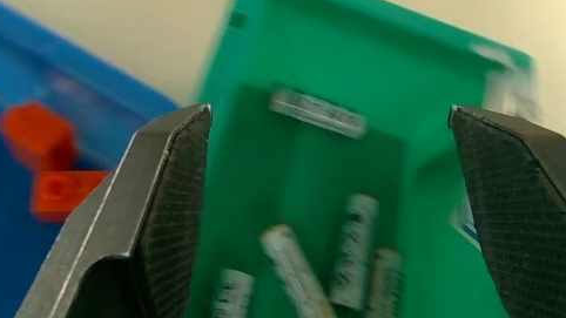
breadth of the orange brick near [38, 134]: 0.031 metres.
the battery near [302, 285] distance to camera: 0.184 metres.
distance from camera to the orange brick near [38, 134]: 0.167 metres.
